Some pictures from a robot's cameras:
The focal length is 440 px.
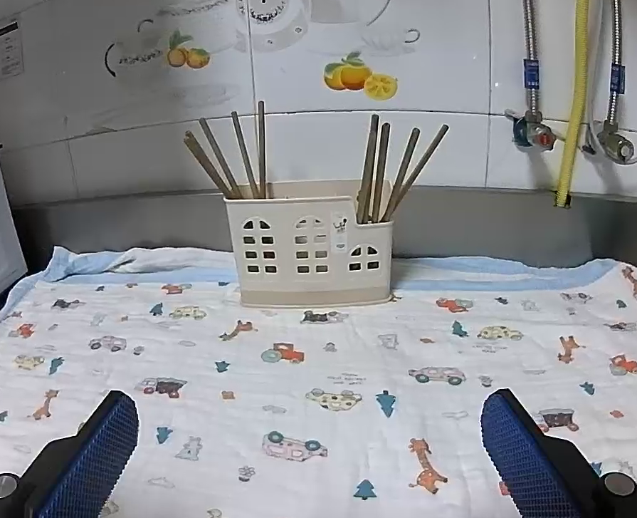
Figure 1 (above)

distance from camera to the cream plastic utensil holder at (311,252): 51.1 cm
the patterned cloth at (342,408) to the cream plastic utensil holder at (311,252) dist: 19.6 cm
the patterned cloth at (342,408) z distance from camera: 38.1 cm
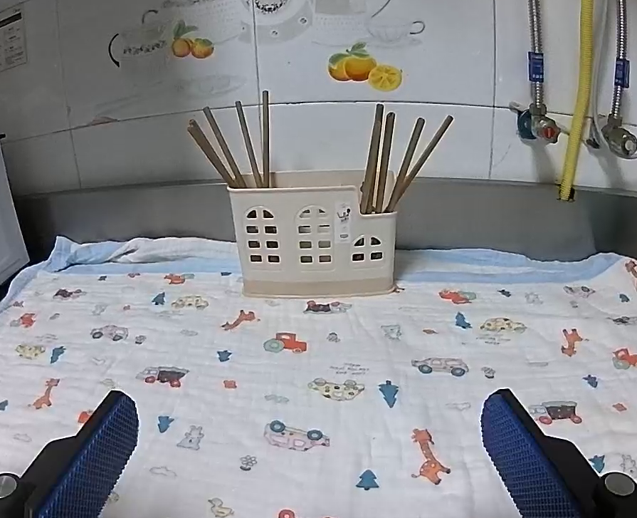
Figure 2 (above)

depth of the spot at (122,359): 43.5 cm
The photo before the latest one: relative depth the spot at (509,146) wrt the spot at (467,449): 25.4 cm
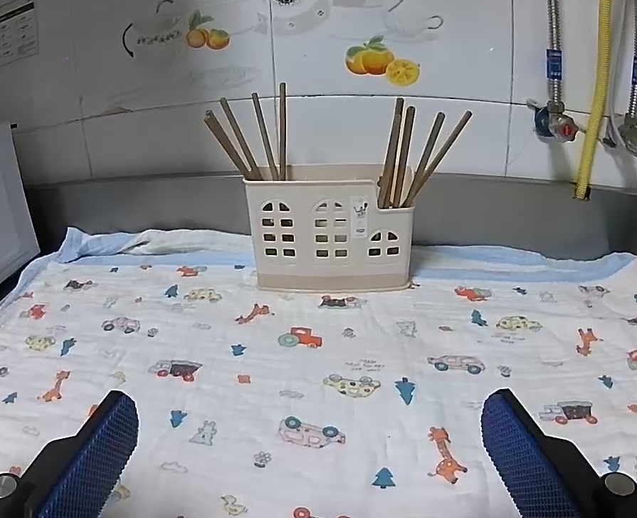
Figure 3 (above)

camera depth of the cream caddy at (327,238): 50.6 cm
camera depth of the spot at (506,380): 37.8 cm
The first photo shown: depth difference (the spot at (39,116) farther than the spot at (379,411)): 23.7 cm
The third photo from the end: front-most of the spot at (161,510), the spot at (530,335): the spot at (161,510)
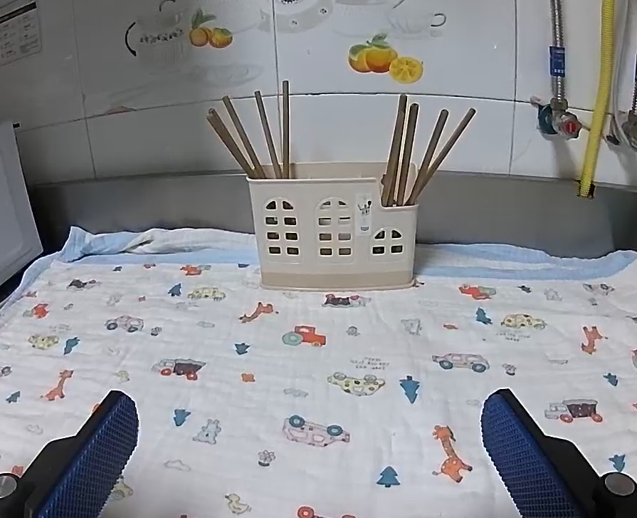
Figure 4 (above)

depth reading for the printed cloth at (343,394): 37.5 cm
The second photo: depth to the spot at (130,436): 10.1 cm
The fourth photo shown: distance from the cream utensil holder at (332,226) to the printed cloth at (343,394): 19.9 cm
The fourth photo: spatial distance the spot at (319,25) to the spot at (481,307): 41.6 cm
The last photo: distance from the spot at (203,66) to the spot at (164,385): 43.8 cm
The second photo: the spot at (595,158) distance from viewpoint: 56.4 cm
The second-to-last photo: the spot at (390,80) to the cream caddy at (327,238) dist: 24.0 cm
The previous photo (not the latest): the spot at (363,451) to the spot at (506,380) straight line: 15.9 cm
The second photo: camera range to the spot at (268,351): 44.7 cm
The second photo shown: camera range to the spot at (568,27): 48.4 cm
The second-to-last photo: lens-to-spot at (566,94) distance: 51.8 cm
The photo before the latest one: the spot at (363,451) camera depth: 31.9 cm
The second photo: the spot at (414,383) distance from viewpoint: 39.3 cm
